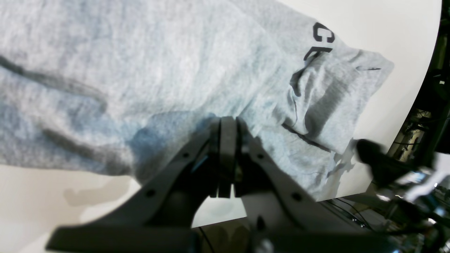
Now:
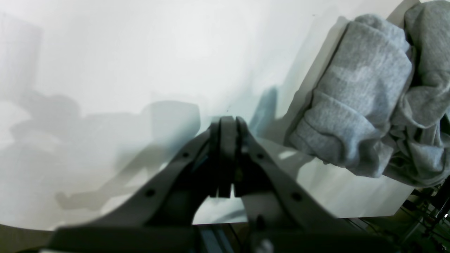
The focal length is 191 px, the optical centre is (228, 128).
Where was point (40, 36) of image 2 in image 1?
out of view
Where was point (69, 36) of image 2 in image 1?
out of view
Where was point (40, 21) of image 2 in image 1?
out of view
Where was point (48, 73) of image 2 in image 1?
out of view
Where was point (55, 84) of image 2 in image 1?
out of view
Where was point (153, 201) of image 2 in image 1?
on the gripper
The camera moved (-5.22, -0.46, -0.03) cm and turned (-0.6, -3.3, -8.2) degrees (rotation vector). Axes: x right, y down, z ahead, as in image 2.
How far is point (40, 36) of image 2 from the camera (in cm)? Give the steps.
In image 1: out of view, so can't triangulate
Estimated depth ≈ 10.1 cm
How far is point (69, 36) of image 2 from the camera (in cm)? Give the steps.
In image 1: out of view, so can't triangulate
Estimated depth ≈ 10.7 cm
